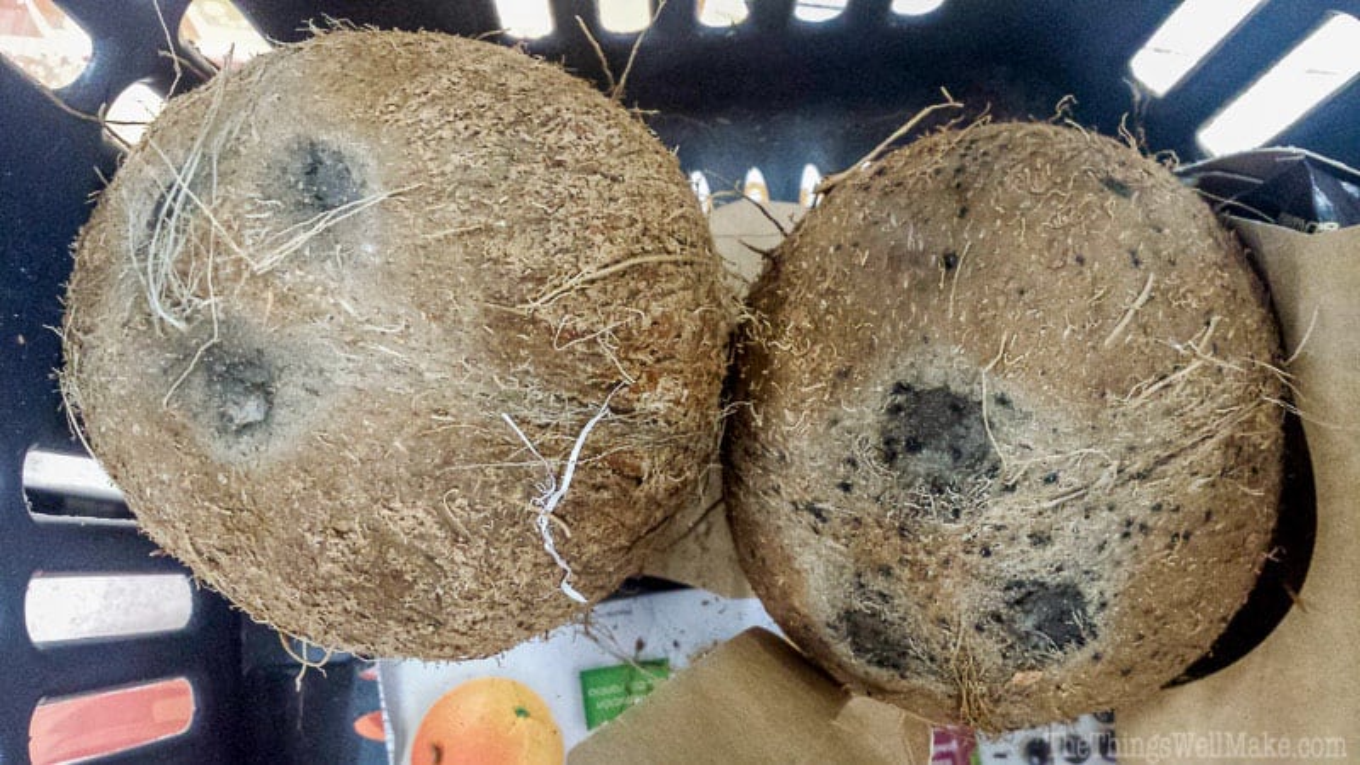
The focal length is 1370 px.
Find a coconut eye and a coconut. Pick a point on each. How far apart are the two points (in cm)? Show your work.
Coconut eye: pixel (238, 390), depth ≈ 24.4 cm
Coconut: pixel (402, 339), depth ≈ 24.2 cm
Gap in the image plane ≈ 3.1 cm
Depth gap = 24.4 - 24.2 = 0.2 cm
Distance = √(gap in the image plane² + depth gap²) = √(3.1² + 0.2²) = 3.1 cm
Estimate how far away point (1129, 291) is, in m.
0.265
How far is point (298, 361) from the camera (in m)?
0.243
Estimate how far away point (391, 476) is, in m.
0.246
